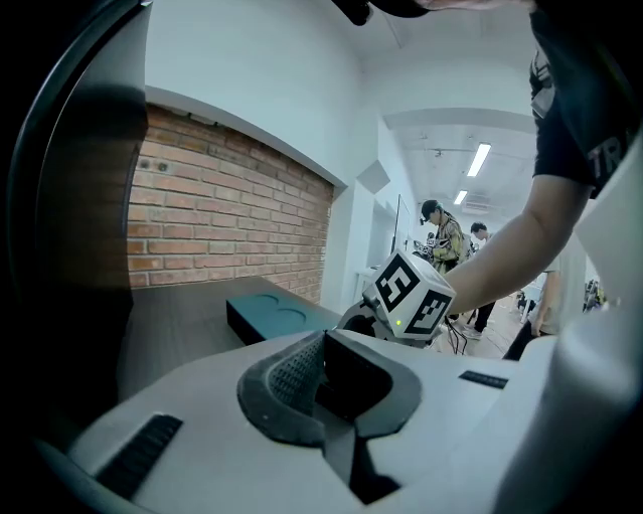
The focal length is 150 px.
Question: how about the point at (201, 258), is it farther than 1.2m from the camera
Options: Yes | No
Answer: No

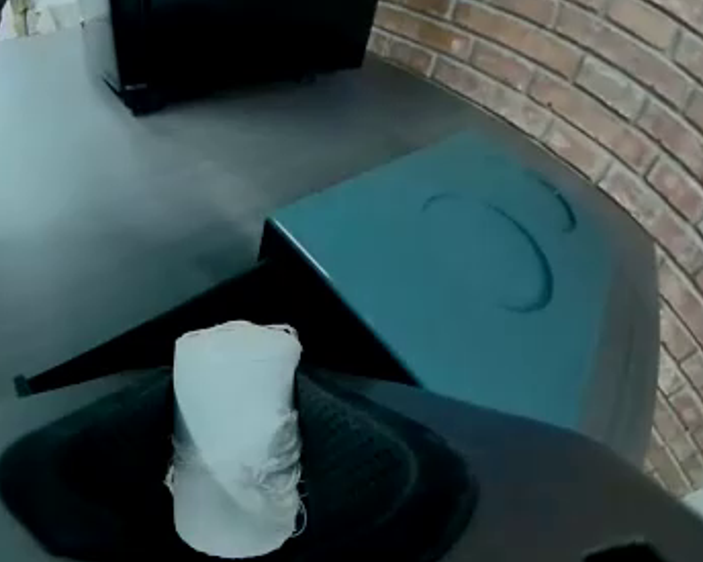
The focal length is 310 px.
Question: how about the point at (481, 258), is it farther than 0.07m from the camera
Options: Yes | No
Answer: Yes

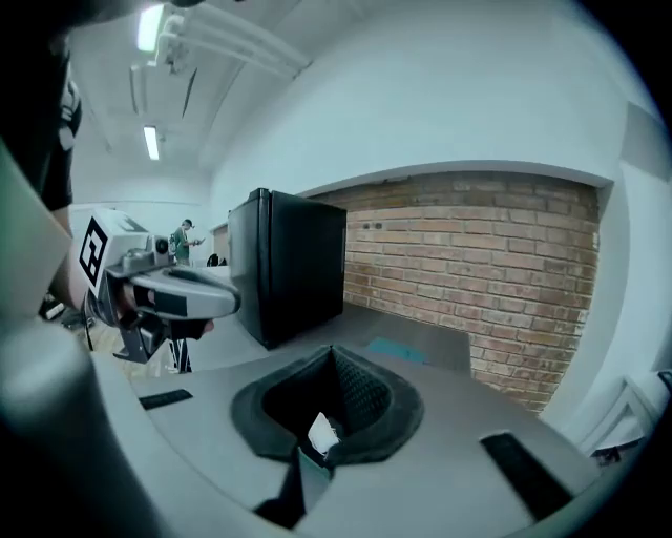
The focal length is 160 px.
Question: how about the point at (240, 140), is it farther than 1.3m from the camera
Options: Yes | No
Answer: Yes

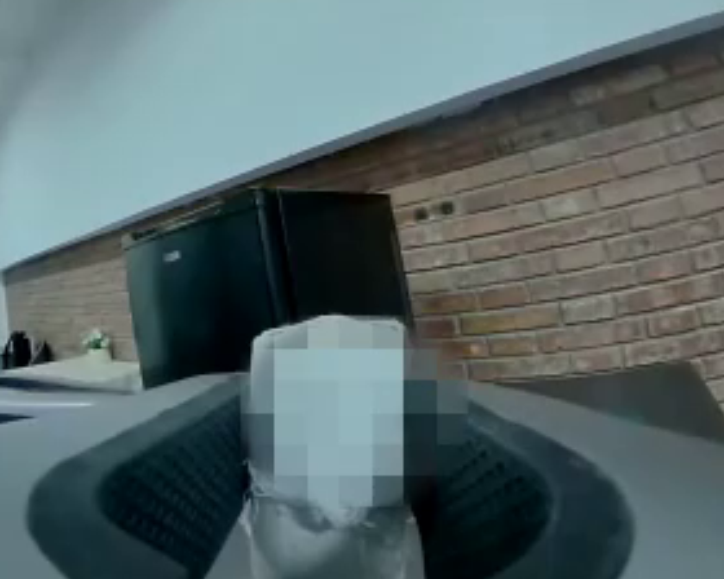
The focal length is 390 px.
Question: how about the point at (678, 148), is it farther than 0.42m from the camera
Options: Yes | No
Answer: Yes

